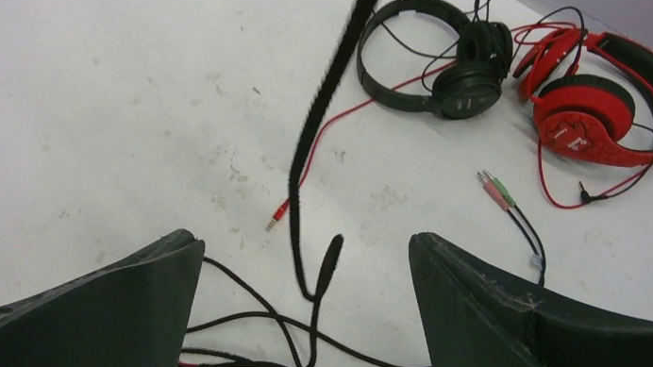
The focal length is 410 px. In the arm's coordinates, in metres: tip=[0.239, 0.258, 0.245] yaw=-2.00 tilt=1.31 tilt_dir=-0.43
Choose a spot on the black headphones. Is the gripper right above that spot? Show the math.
Black headphones: at (466, 86)
Going straight down, the gripper lands at: (301, 323)
Offset right in the picture ≈ 0.163 m
Offset up in the picture ≈ 0.221 m
Picture right, in the arm's axes = (cos(yaw), sin(yaw)) = (cos(-2.00), sin(-2.00)) = (-0.416, -0.909)
Picture up, in the arm's axes = (-sin(yaw), cos(yaw)) = (0.909, -0.416)
Move = offset right × picture right + offset up × picture up = 0.163 × (-0.416, -0.909) + 0.221 × (0.909, -0.416) = (0.133, -0.240) m
Goal = tip + move = (0.239, 0.258) + (0.133, -0.240) = (0.372, 0.018) m
Length of the move = √(0.133² + (-0.240)²) = 0.274 m
Lined up (within 0.02 m)? 0.274 ≥ 0.02, so no
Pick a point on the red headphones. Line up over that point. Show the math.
Red headphones: at (583, 102)
Going straight down, the gripper lands at: (301, 323)
Offset right in the picture ≈ 0.268 m
Offset up in the picture ≈ 0.194 m
Picture right, in the arm's axes = (cos(yaw), sin(yaw)) = (cos(-2.00), sin(-2.00)) = (-0.416, -0.909)
Picture up, in the arm's axes = (-sin(yaw), cos(yaw)) = (0.909, -0.416)
Move = offset right × picture right + offset up × picture up = 0.268 × (-0.416, -0.909) + 0.194 × (0.909, -0.416) = (0.065, -0.324) m
Goal = tip + move = (0.239, 0.258) + (0.065, -0.324) = (0.304, -0.066) m
Length of the move = √(0.065² + (-0.324)²) = 0.330 m
Already lined up (within 0.02 m)? 0.330 ≥ 0.02, so no
